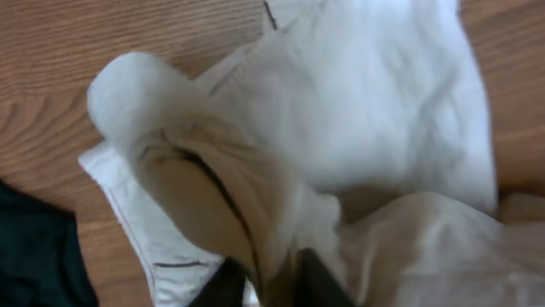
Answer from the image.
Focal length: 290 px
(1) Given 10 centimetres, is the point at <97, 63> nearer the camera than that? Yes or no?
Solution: No.
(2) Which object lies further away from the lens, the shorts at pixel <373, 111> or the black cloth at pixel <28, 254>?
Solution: The black cloth.
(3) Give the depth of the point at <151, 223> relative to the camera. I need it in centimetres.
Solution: ~26.4 centimetres.
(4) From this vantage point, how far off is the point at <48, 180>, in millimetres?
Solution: ~278 millimetres.
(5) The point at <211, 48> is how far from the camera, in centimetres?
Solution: ~25.2 centimetres.
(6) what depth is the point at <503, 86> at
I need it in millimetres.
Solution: ~265 millimetres.
